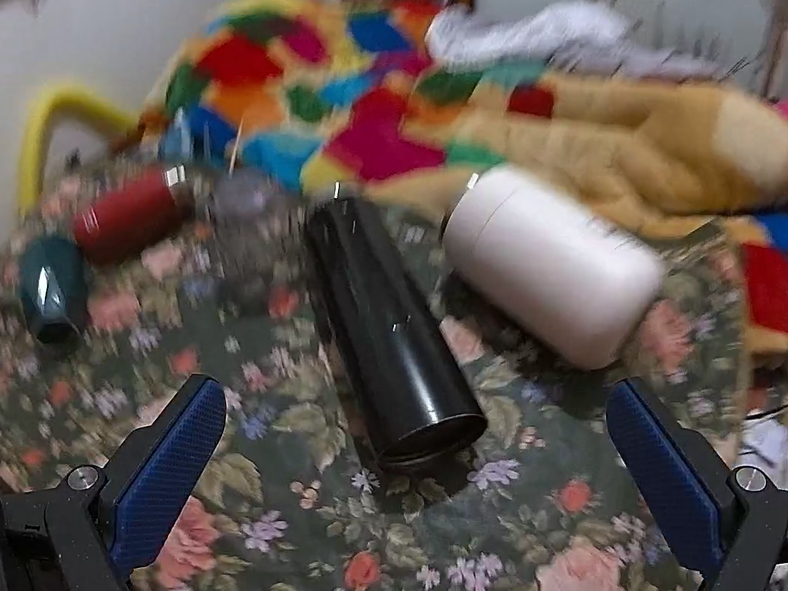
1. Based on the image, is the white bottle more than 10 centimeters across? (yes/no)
no
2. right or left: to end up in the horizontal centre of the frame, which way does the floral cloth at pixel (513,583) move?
left
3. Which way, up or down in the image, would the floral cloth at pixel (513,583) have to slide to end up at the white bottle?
up
